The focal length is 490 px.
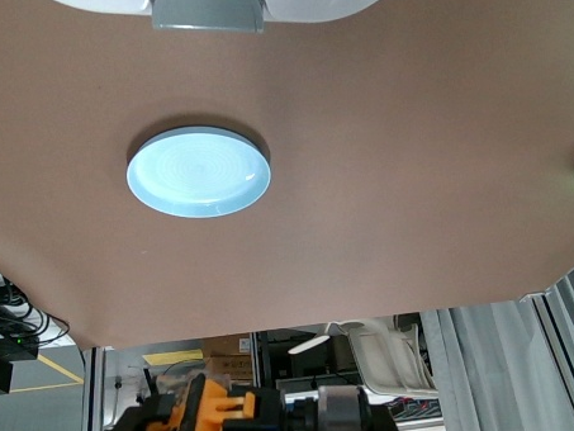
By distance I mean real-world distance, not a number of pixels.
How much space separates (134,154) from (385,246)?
50.6 cm

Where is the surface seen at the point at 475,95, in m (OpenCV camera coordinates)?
(0.229, -0.145, 0.600)

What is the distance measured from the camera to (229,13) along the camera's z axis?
0.291 meters

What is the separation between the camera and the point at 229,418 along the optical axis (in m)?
0.130

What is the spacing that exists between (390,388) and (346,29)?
61.20 inches

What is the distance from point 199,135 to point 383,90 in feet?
0.722

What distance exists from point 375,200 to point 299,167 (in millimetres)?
161

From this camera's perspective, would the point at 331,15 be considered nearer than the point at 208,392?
No

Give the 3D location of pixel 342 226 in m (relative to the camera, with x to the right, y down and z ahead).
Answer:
(0.094, 0.019, 0.832)

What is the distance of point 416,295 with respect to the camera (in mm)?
1169

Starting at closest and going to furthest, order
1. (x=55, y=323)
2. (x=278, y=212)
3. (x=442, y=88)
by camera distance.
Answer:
(x=442, y=88), (x=278, y=212), (x=55, y=323)

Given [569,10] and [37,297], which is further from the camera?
[37,297]

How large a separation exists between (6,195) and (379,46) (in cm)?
51.0

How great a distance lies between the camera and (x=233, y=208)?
28.29 inches

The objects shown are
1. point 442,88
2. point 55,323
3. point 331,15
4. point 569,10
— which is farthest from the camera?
point 55,323

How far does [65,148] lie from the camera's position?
593 millimetres

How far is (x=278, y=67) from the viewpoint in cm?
52.7

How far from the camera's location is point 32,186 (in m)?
0.643

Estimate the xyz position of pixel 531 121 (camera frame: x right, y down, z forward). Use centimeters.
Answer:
(32.4, -12.5, 65.3)

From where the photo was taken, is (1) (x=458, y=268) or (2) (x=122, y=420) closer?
(2) (x=122, y=420)

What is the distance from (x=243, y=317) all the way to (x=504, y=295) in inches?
26.50

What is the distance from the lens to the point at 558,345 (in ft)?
4.158

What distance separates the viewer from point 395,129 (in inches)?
25.07
